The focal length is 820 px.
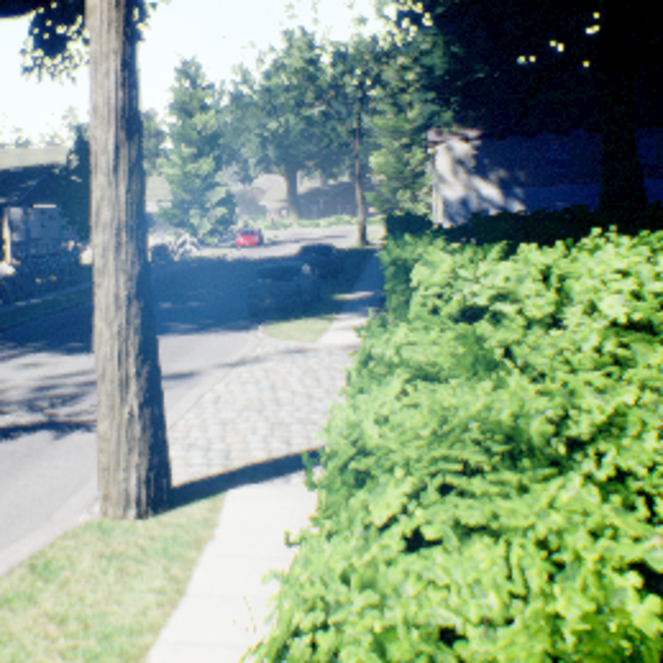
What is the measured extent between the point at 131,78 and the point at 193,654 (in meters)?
6.16

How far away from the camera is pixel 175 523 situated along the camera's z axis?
31.3ft

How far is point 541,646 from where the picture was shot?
10.5 feet

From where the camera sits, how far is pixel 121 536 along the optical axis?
9199mm

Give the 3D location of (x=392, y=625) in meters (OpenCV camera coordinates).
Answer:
(0.17, 0.92, 2.88)

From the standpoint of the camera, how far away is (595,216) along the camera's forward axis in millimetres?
41699

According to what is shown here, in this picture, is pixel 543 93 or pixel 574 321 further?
pixel 543 93

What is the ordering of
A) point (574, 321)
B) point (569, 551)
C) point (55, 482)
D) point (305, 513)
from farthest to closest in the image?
point (55, 482), point (305, 513), point (574, 321), point (569, 551)

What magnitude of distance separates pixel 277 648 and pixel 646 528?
5.68 ft

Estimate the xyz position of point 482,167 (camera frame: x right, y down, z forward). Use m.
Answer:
(11.29, -13.05, 65.25)

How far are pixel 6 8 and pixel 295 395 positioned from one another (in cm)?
2253

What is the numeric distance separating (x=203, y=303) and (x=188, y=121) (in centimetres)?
3655

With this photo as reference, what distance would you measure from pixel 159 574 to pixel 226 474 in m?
3.07

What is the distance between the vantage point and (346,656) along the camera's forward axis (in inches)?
119

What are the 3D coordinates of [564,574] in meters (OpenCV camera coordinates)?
(0.82, 0.87, 3.42)

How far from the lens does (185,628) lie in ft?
24.0

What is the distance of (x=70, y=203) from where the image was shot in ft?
115

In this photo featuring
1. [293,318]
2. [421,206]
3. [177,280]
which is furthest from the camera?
[421,206]

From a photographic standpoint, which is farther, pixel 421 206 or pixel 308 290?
pixel 421 206

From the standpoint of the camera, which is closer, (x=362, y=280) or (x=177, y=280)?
(x=362, y=280)

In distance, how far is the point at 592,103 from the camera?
56.2m

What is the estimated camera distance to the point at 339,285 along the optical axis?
3387 cm

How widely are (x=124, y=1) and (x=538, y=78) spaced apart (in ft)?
133
